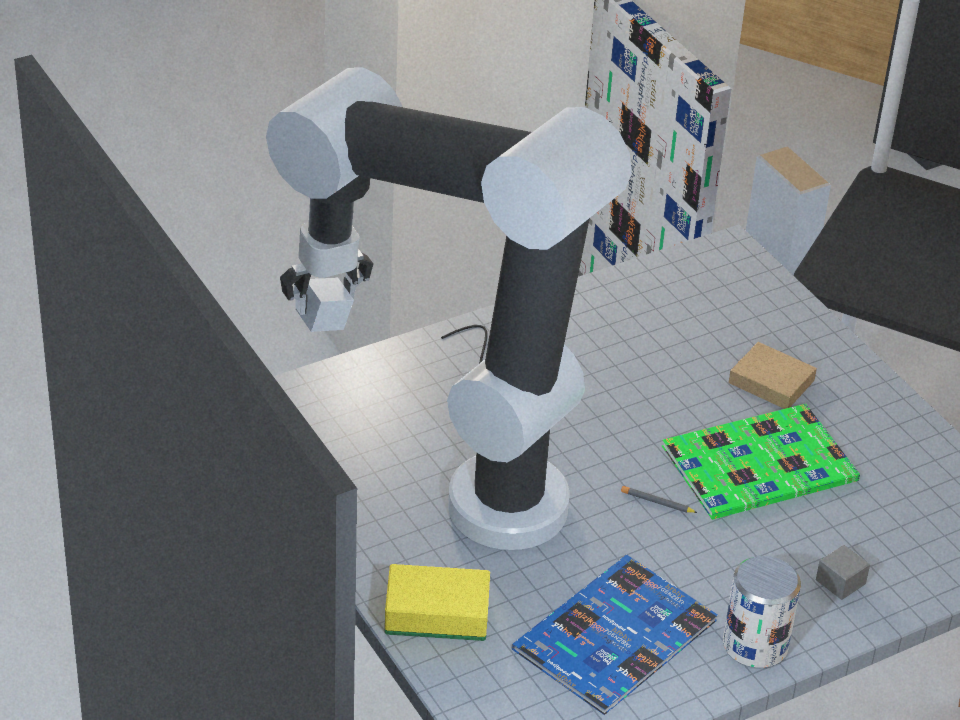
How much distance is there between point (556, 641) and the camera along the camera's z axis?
2.534 metres

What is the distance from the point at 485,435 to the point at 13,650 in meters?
1.478

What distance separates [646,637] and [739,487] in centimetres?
27.9

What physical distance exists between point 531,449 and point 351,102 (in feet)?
1.454

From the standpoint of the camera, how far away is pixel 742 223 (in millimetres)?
4752

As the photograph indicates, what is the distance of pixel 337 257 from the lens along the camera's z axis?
8.670ft

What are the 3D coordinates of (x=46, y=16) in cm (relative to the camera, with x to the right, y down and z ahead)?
(-100.1, -79.3, 524.0)

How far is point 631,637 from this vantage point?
2.544 m

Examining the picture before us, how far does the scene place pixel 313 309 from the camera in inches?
106.35

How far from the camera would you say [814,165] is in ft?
16.159

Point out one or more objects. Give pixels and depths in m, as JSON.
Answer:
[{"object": "book", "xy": [759, 461], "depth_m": 2.774}]

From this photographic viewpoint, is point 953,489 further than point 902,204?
No

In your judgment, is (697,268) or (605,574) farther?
(697,268)

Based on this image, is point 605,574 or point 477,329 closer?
point 605,574

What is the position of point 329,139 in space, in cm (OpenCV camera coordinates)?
(-16.4, -24.1, 248.0)

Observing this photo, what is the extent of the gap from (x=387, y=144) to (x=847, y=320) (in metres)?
2.054

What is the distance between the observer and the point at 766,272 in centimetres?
308.0

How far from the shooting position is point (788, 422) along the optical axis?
2.832 metres
